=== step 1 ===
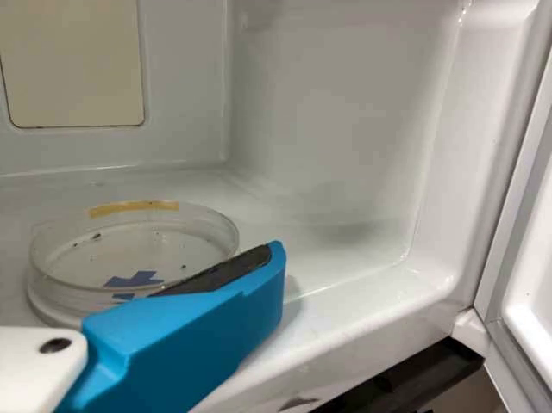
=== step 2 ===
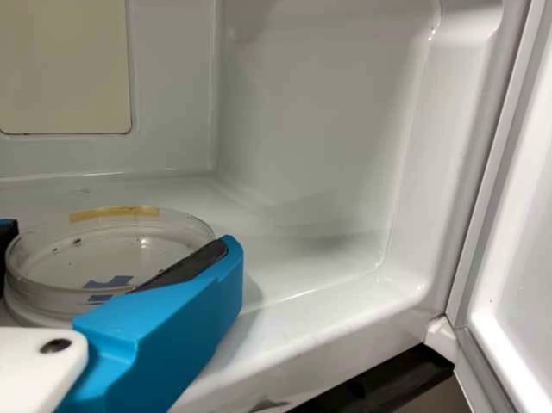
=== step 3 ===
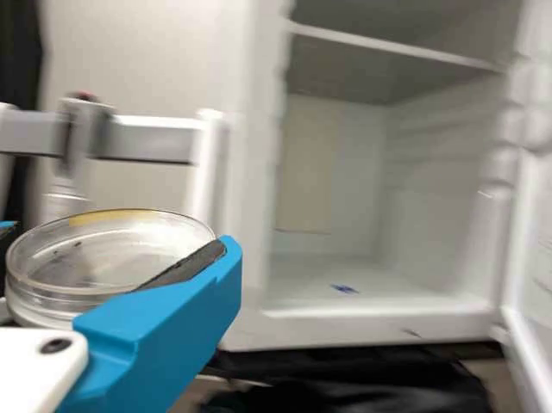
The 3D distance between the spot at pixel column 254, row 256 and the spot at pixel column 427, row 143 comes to 0.35 metres.
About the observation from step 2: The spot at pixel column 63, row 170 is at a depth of 0.35 metres.
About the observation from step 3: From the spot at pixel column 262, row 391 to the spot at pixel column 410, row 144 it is 0.42 metres.
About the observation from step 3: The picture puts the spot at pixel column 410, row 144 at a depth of 0.61 metres.
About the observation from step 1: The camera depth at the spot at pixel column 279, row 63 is 0.30 metres.
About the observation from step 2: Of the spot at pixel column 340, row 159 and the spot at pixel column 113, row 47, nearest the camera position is the spot at pixel column 340, row 159.
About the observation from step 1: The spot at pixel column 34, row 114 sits 0.31 metres from the camera.
